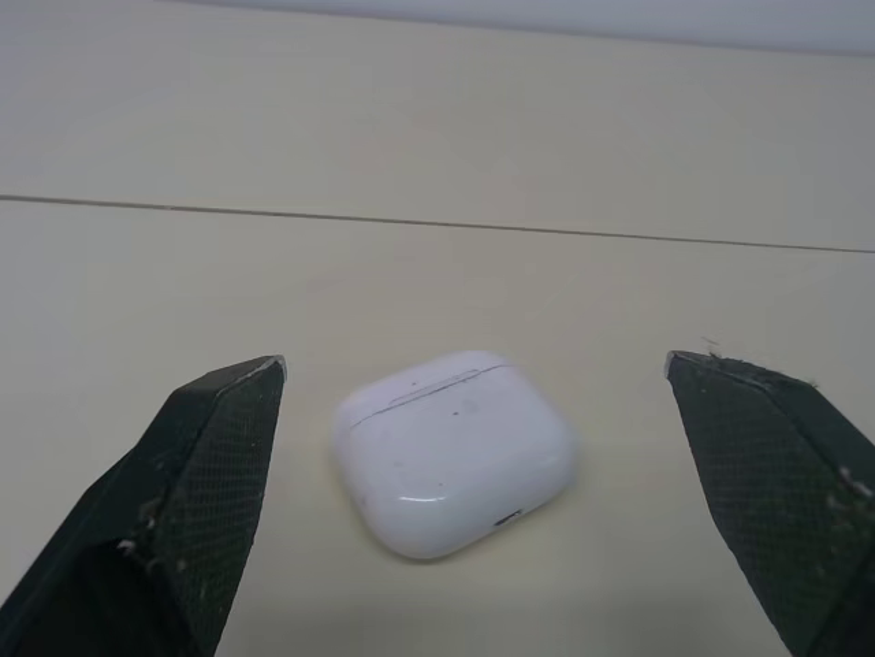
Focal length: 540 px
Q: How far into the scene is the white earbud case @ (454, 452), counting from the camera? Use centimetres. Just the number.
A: 13.3
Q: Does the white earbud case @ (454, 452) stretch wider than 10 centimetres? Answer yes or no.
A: No.
